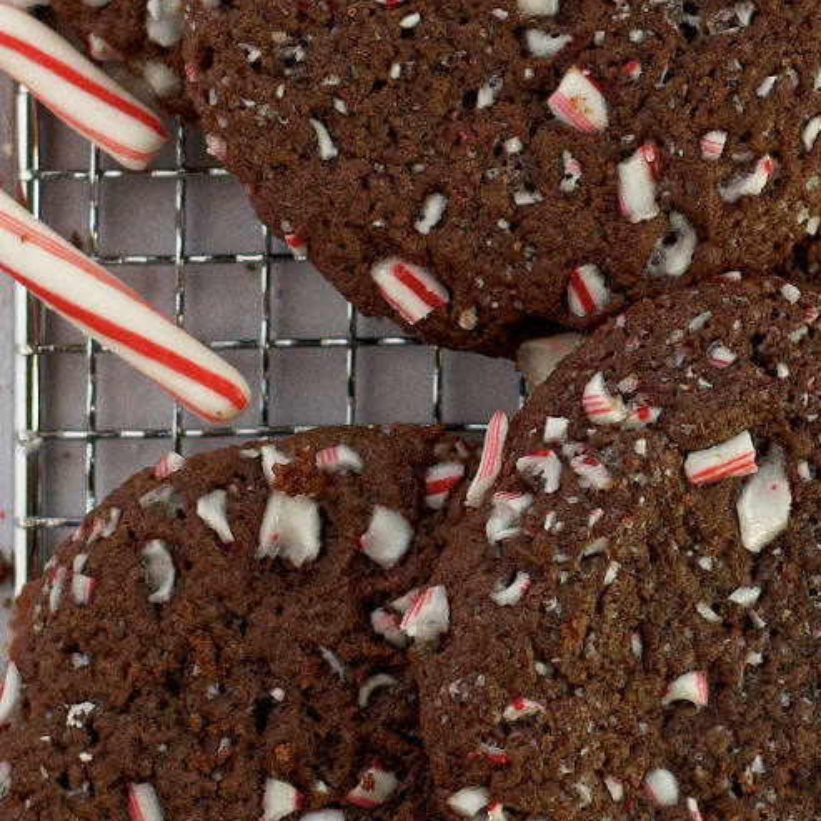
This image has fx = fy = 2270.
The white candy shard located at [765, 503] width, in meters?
0.006 m
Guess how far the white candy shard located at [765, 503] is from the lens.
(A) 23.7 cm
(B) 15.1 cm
(A)
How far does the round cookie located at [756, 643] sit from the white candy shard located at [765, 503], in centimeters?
1.5 cm
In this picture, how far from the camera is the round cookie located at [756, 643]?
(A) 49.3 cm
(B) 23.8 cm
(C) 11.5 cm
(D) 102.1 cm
(B)
